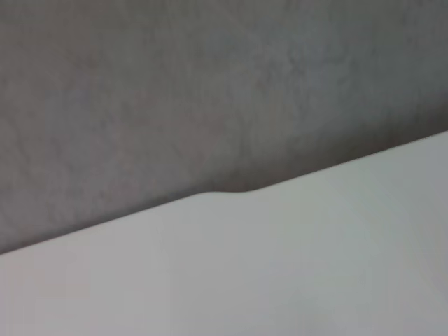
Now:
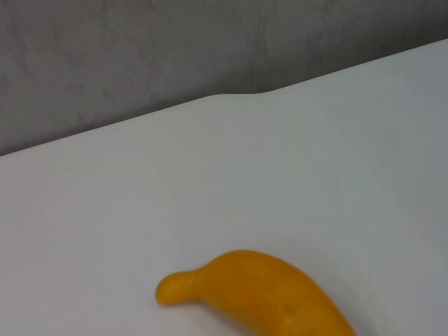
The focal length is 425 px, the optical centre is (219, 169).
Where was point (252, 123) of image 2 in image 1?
[237, 222]
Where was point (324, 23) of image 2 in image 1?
[300, 125]
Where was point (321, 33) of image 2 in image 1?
[298, 133]
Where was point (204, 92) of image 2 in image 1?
[192, 188]
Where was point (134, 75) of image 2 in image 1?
[128, 176]
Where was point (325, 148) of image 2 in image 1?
[304, 247]
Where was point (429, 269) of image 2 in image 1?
out of view
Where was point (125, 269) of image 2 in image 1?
out of view
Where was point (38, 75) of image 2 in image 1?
[40, 181]
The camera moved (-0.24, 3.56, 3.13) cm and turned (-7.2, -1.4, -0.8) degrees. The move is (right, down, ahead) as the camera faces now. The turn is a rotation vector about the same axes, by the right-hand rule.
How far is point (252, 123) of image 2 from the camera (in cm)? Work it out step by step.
Same point in image 1: (237, 222)
Lens distortion: small
Corrected for the turn = (237, 222) rotated by (7.2, 1.4, 0.8) degrees = (247, 169)
Shift in y = 169 - 123 = 46 px
Pixels from centre = 169 - 169 = 0 px
Depth = (focal length * move down - pixels from centre * move ahead) / shift = (425 * 3.56 - 0 * 3.13) / 46 = (1513 - 0) / 46 = 1513 / 46 = 32.9 cm
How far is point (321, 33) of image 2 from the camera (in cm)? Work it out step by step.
Same point in image 1: (298, 133)
Lens distortion: small
Corrected for the turn = (298, 133) rotated by (7.2, 1.4, 0.8) degrees = (311, 79)
Shift in y = 79 - 33 = 46 px
Pixels from centre = 79 - 169 = -90 px
Depth = (focal length * move down - pixels from centre * move ahead) / shift = (425 * 3.56 - (-90) * 3.13) / 46 = (1513 - (-281.7)) / 46 = 1794.7 / 46 = 39.0 cm
